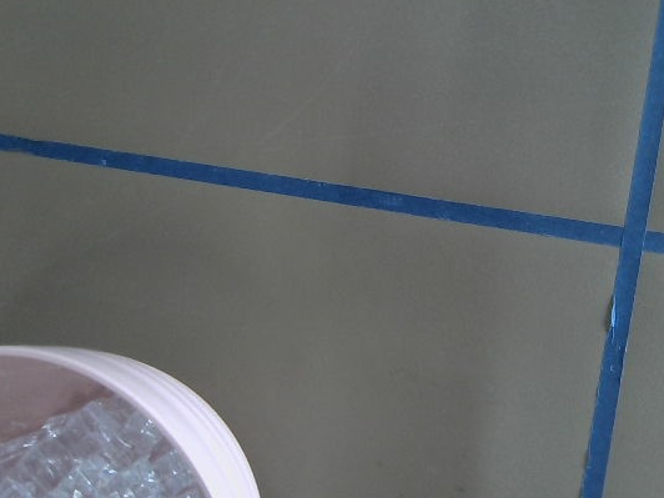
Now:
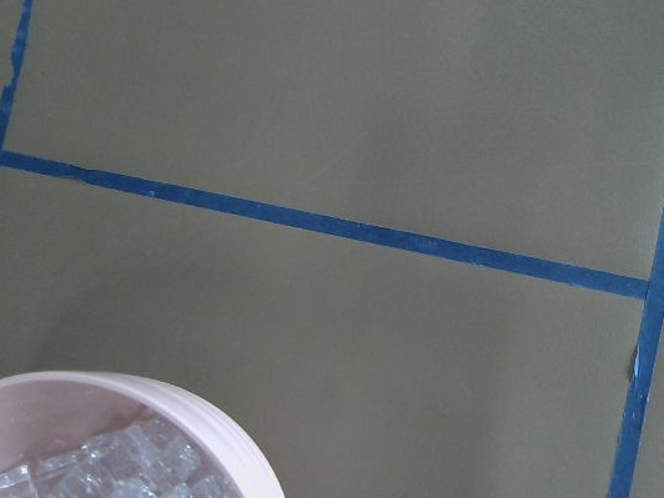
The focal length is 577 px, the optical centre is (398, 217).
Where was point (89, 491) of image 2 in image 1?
[48, 471]
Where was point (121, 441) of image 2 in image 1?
[80, 419]
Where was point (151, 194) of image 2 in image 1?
[103, 163]
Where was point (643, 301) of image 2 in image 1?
[618, 248]
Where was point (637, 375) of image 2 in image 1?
[614, 325]
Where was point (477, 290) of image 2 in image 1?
[445, 246]
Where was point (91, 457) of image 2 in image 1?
[51, 437]
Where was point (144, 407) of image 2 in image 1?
[104, 383]
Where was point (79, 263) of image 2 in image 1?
[32, 240]
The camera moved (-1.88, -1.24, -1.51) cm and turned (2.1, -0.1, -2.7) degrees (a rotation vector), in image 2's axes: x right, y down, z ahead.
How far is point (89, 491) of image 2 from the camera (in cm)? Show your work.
Match in image 1: (48, 471)
Lens distortion: small
With the camera's turn undone = (48, 471) rotated by (-2.1, 0.1, 2.7) degrees = (31, 479)
Shift in x = 31 − 89 = -58 px
Pixels from centre = 31 − 398 = -367 px
Depth = (focal length × move right − pixels from centre × move ahead) ÷ shift = (577 × (-1.88) − (-367) × (-1.51)) ÷ (-58) = (-1084.76 − 554.17) ÷ (-58) = -1638.93 ÷ (-58) = 28.3 cm
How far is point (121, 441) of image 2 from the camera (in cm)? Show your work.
Match in image 1: (80, 419)
Lens distortion: small
With the camera's turn undone = (80, 419) rotated by (-2.1, 0.1, 2.7) degrees = (67, 427)
Shift in x = 67 − 121 = -54 px
Pixels from centre = 67 − 398 = -331 px
Depth = (focal length × move right − pixels from centre × move ahead) ÷ shift = (577 × (-1.88) − (-331) × (-1.51)) ÷ (-54) = (-1084.76 − 499.81) ÷ (-54) = -1584.57 ÷ (-54) = 29.3 cm
